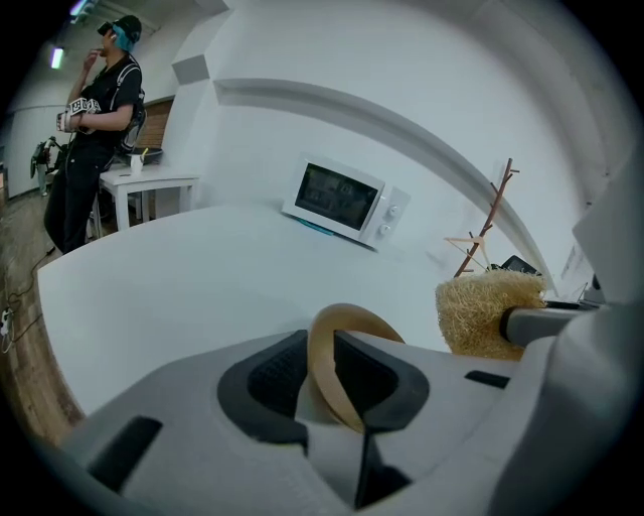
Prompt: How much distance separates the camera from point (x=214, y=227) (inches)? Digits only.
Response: 11.7

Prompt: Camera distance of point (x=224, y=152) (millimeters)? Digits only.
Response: 896

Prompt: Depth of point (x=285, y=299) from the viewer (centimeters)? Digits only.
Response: 20.3

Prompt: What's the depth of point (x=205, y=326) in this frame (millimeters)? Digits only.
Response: 123

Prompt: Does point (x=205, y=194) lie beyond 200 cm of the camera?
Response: no

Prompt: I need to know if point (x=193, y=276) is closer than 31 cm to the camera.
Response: yes

